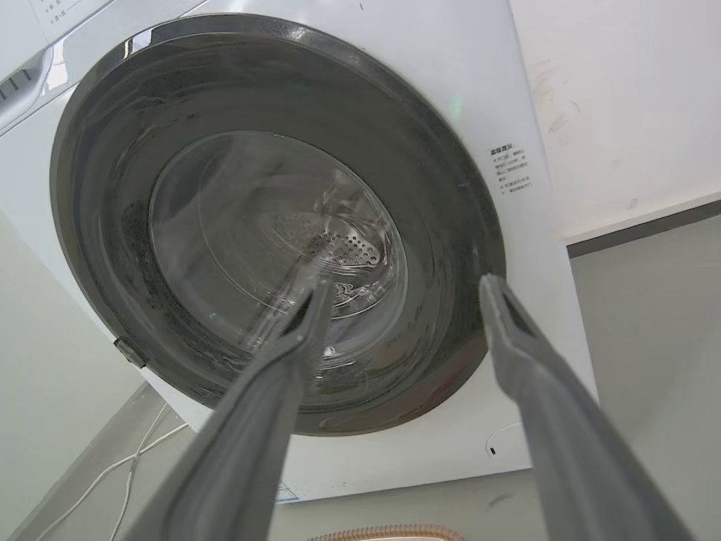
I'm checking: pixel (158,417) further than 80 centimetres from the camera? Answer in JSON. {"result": true}
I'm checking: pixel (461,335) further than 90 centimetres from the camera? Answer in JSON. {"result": false}
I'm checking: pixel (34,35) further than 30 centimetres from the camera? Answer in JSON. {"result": true}
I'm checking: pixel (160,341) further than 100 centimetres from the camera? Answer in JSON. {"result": false}
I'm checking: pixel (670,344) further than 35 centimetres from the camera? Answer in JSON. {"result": true}
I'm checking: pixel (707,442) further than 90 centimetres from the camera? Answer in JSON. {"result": false}
